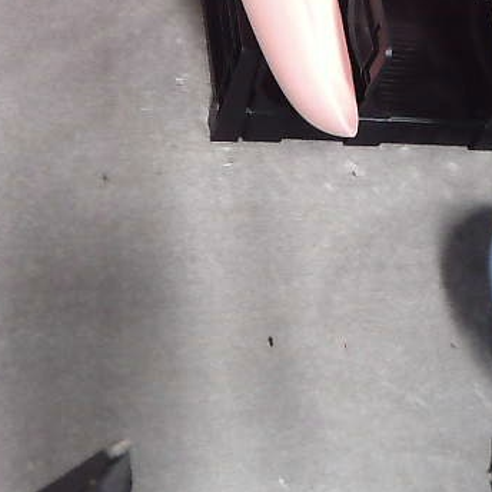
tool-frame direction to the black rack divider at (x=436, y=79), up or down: up
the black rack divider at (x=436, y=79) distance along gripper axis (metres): 0.340
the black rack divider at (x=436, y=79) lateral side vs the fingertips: right
